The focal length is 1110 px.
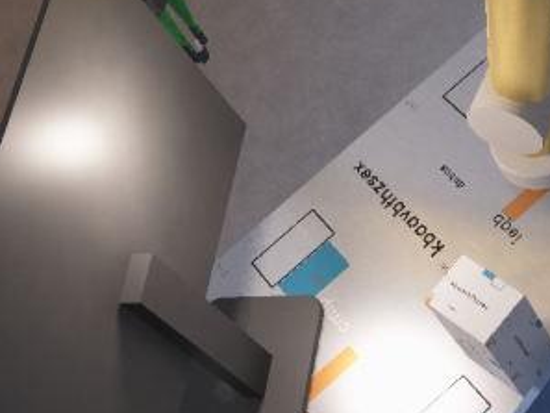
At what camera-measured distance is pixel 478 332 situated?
1090 mm

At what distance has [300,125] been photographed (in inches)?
98.53

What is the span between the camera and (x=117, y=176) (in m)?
1.166

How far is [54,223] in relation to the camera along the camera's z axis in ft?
3.534

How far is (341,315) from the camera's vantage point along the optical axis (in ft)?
4.466

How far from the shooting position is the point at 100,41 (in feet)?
3.802
